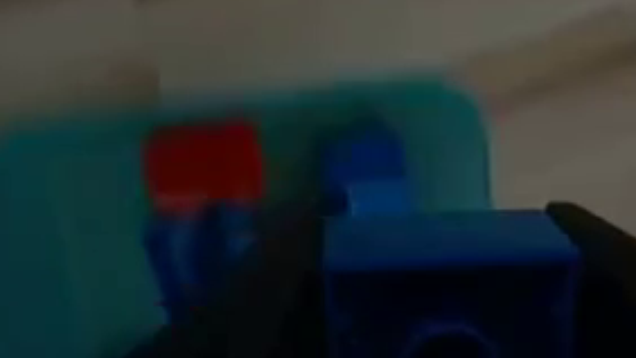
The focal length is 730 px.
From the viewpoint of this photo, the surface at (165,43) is 9.2 inches away.
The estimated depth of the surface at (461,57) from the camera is 9.5 inches.
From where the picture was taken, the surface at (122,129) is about 9.3 inches away.
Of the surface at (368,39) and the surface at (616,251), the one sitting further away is the surface at (368,39).
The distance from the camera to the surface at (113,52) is 9.1 inches.
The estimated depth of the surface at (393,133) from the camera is 9.6 inches.
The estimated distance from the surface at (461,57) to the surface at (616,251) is 6.5 inches.
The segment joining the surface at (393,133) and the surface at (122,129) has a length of 3.4 inches.
